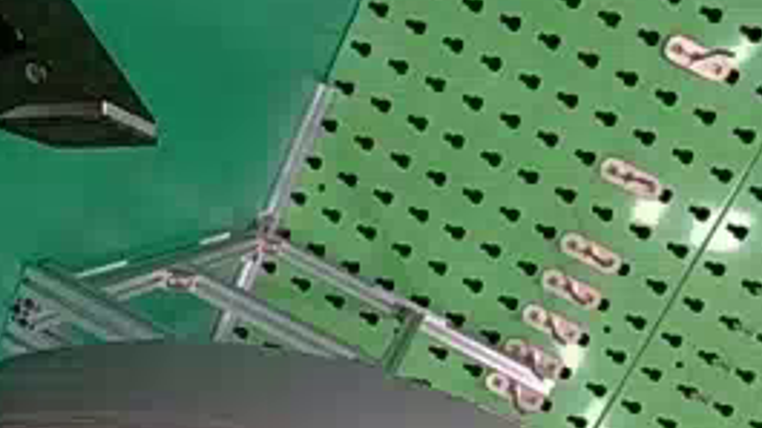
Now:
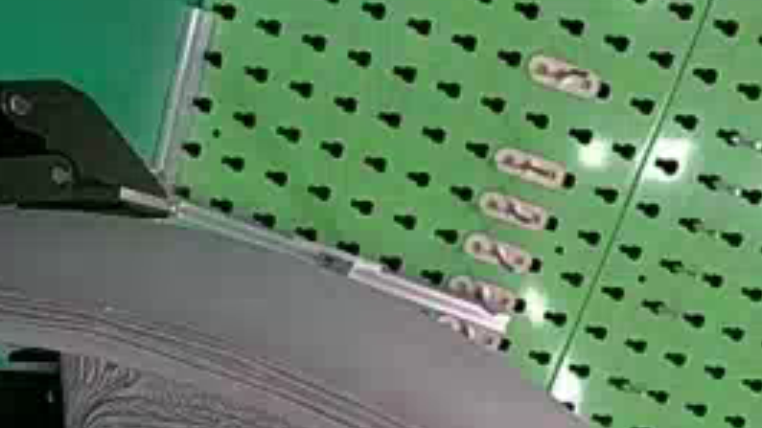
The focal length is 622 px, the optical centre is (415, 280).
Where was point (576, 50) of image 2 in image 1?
[645, 157]
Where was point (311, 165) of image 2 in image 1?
[399, 225]
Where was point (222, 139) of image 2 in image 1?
[326, 193]
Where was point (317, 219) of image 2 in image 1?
[396, 273]
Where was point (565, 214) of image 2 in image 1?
[616, 298]
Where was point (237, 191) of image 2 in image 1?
[331, 239]
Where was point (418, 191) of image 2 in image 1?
[489, 260]
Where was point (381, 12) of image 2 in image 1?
[478, 104]
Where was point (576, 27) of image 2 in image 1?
[648, 137]
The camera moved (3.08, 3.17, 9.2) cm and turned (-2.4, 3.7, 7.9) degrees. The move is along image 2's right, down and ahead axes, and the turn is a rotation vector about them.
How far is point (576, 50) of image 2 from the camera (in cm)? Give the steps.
Same point in image 1: (645, 157)
Lens distortion: small
Without the rotation = (645, 157) rotated by (2.4, -3.7, -7.9) degrees = (582, 105)
Shift in y = 105 - 50 = 55 px
Pixels from centre = 105 - 280 = -175 px
Depth = (focal length × move down - pixels from centre × move ahead) / shift = (622 × 3.17 - (-175) × 9.2) / 55 = (1971.74 - (-1610)) / 55 = 3581.74 / 55 = 65.1 cm
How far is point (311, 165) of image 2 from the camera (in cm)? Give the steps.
Same point in image 1: (399, 225)
Lens distortion: small
Without the rotation = (399, 225) rotated by (2.4, -3.7, -7.9) degrees = (349, 204)
Shift in y = 204 - 165 = 39 px
Pixels from centre = 204 - 280 = -76 px
Depth = (focal length × move down - pixels from centre × move ahead) / shift = (622 × 3.17 - (-76) × 9.2) / 39 = (1971.74 - (-699.2)) / 39 = 2670.94 / 39 = 68.5 cm
